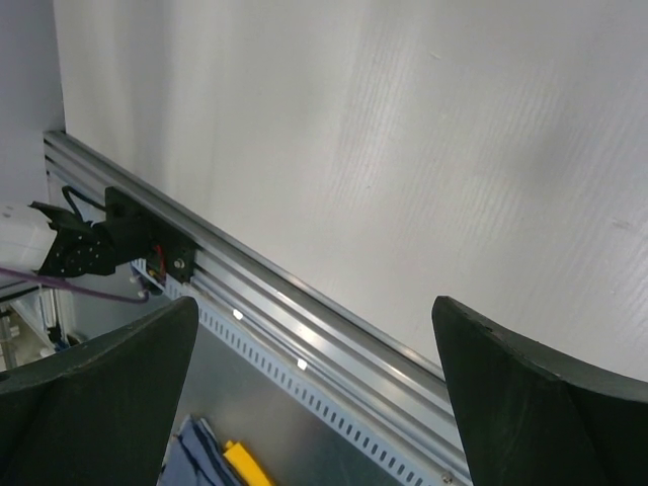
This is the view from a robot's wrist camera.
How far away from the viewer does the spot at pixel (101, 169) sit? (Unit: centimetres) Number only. 59.4
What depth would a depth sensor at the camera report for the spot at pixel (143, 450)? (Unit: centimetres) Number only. 10.3
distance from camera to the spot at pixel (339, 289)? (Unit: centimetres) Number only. 39.2
